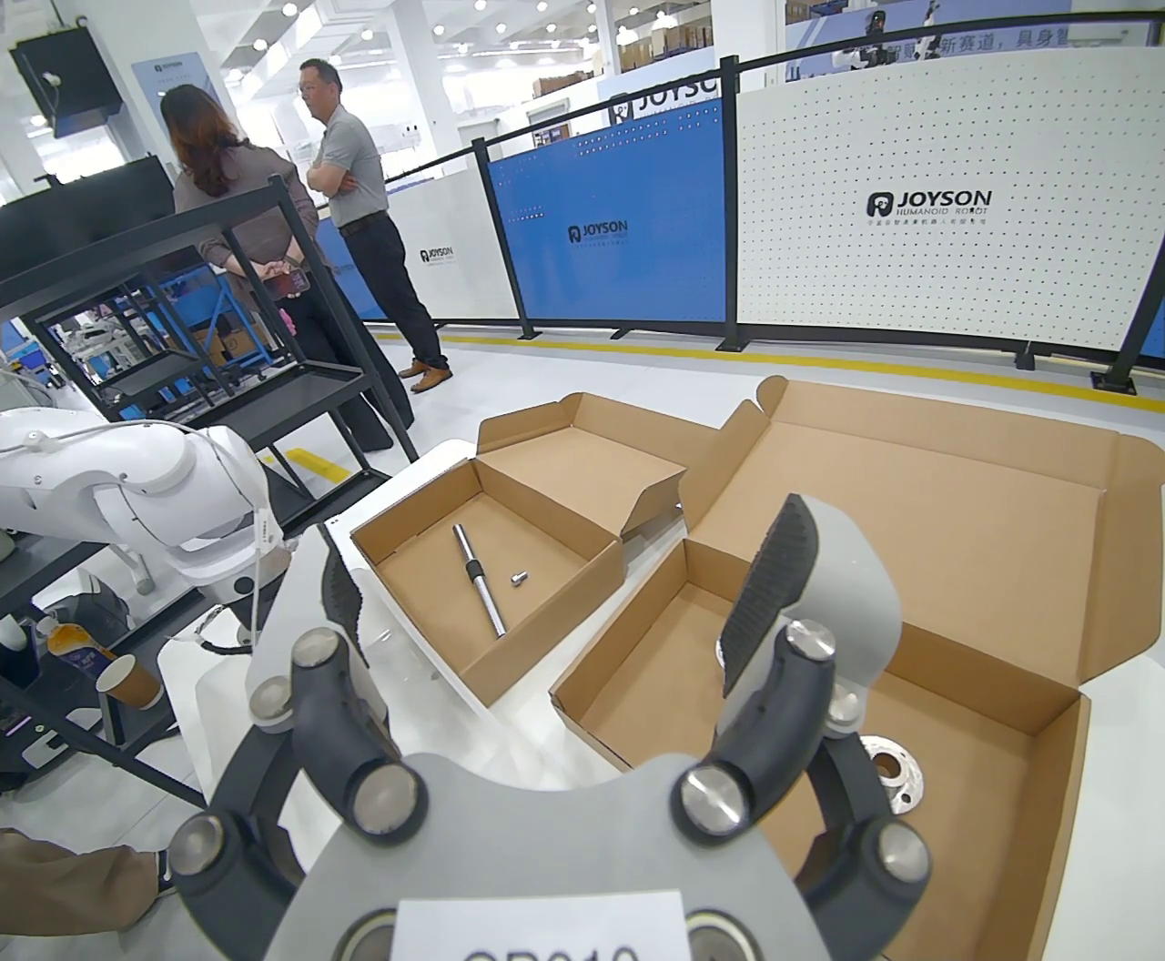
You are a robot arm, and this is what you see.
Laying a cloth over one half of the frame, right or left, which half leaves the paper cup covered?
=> left
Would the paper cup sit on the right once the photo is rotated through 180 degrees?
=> yes
